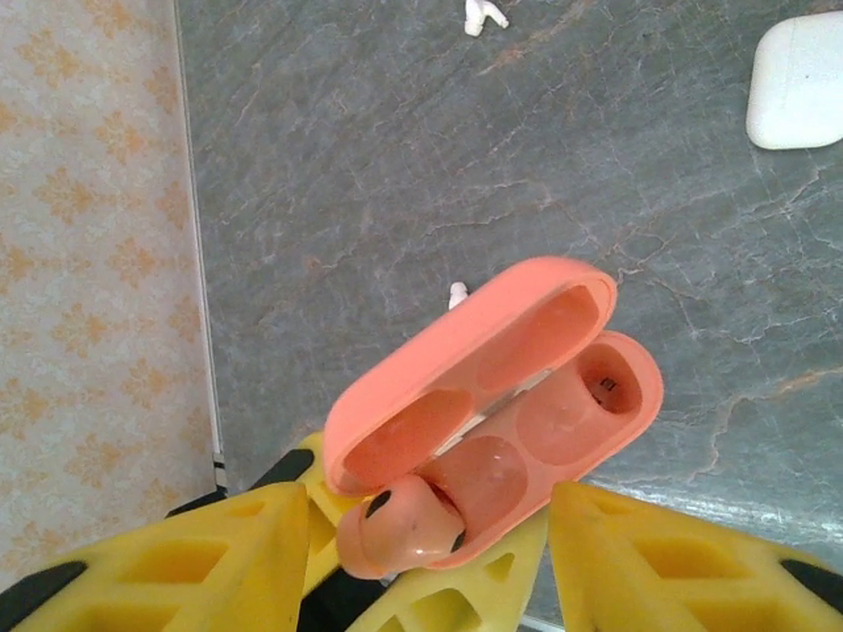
Question: How far is the fingertip position from the coral earbud near (408, 527) in cm?
Answer: 0.6 centimeters in a straight line.

Question: teleop check: sideways distance from claw to the coral-pink charging case near (514, 395) in cm?
Answer: 1.6 centimeters right, approximately.

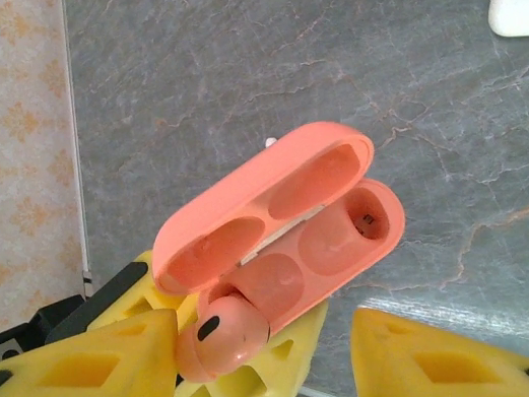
Question: How far is the fingertip position from the coral-pink charging case near (293, 223) in cm?
Answer: 2.5 centimeters in a straight line.

Question: teleop check: sideways distance from claw to the coral earbud near (230, 332) in cm?
Answer: 0.9 centimeters left, approximately.

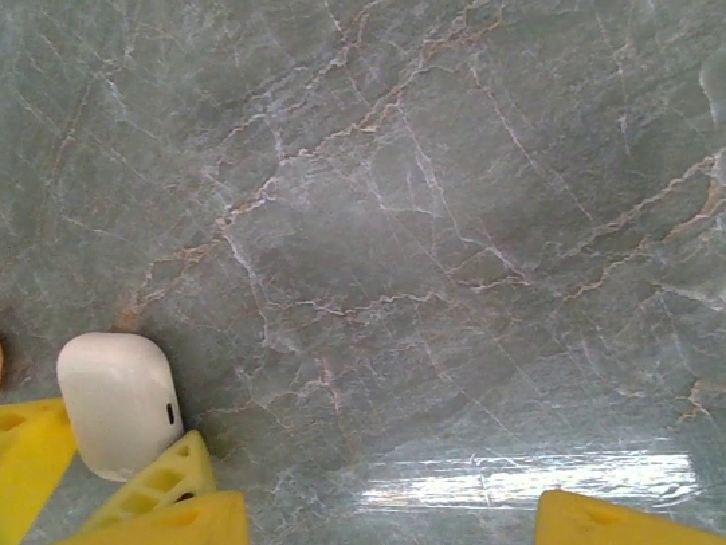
Question: How far is the fingertip position from the white case near (117, 385) in cm?
Answer: 13.3 centimeters in a straight line.

